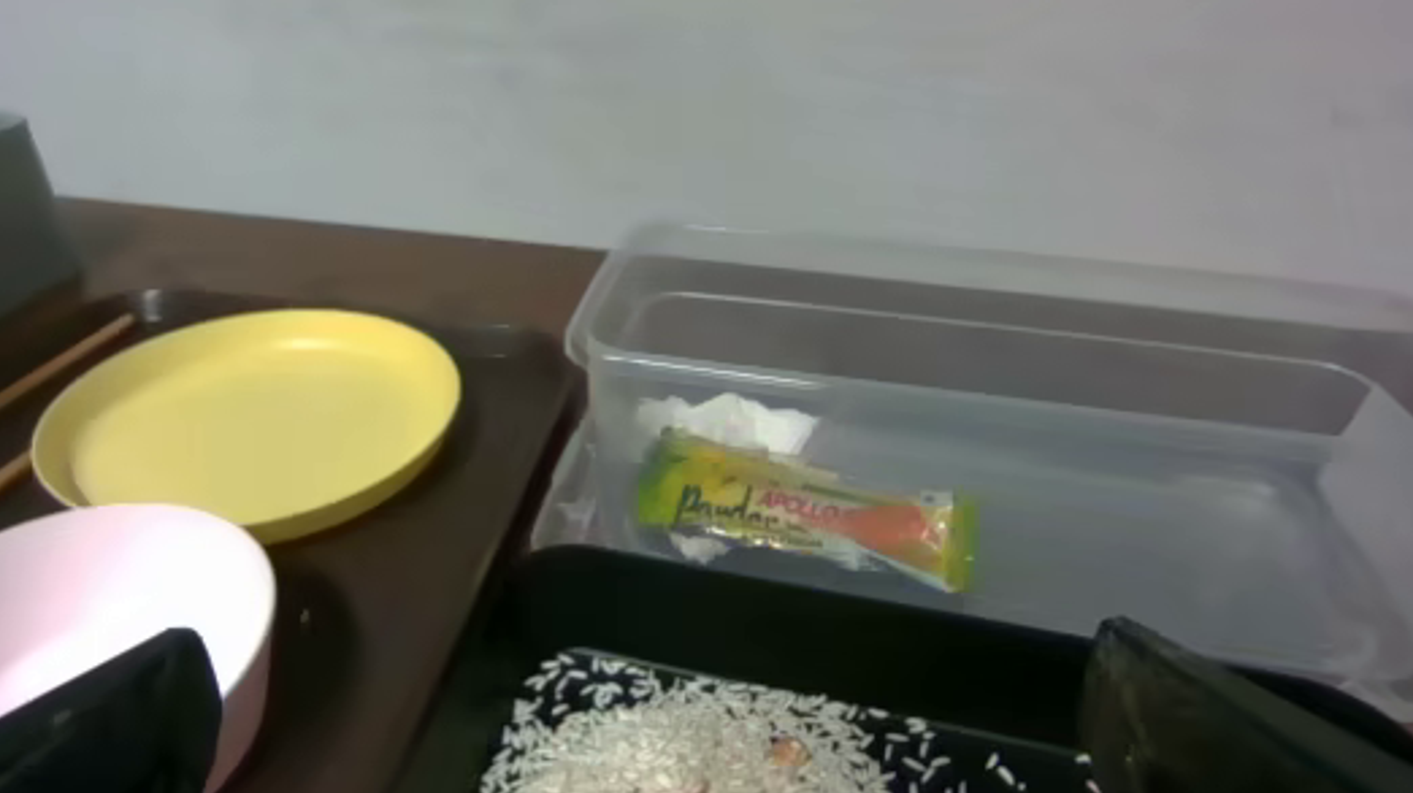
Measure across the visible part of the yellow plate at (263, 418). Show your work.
Actual size ~ 18.0 cm
Edges: (39, 426), (447, 426)
Size in pixels = 447 - 39 = 408 px
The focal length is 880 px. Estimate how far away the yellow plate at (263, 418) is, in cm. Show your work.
Depth = focal length * actual size / size in pixels = 880 * 18.0 / 408 = 38.8 cm
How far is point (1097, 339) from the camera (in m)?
0.38
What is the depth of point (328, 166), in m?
0.64
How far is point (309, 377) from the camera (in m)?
0.46
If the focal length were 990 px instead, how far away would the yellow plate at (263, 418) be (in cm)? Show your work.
Depth = focal length * actual size / size in pixels = 990 * 18.0 / 408 = 43.7 cm
